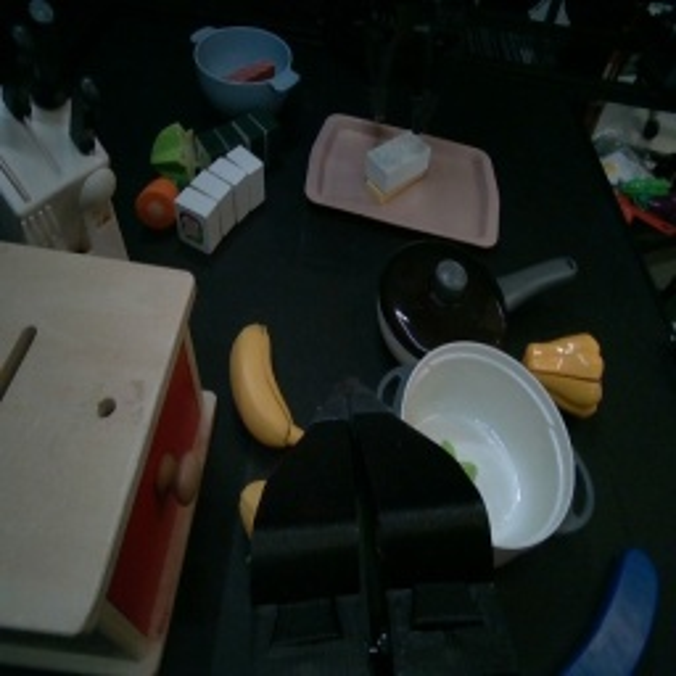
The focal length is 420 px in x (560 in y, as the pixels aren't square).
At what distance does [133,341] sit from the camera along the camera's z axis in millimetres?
205

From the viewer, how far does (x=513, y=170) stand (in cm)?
51.8

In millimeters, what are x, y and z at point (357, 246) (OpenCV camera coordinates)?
(19, -72, 417)

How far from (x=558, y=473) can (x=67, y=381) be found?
28.7cm

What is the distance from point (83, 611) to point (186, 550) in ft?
0.382

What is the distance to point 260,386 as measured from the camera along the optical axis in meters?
0.295

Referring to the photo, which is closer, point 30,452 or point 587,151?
point 30,452

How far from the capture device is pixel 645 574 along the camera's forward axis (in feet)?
0.893

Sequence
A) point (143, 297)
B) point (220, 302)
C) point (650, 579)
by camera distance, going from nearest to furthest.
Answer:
point (143, 297)
point (650, 579)
point (220, 302)

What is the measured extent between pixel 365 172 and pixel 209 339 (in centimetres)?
23.9

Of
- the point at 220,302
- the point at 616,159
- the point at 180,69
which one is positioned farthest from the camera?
the point at 616,159

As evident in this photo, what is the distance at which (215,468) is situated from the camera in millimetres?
290

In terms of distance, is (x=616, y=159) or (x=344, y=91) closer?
(x=344, y=91)

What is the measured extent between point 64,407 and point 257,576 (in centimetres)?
15.9

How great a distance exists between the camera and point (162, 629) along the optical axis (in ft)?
0.758

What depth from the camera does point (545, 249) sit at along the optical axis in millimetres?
449

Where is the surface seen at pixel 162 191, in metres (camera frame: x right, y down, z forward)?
(-0.163, -0.104, 0.379)

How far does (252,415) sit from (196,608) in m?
0.095

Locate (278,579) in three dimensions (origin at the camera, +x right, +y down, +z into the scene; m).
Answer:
(-0.010, 0.030, 0.069)

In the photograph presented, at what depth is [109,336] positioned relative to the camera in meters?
0.206

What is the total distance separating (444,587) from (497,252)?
41.0 centimetres

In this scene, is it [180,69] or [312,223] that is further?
[180,69]

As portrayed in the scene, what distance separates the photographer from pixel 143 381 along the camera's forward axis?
0.641ft
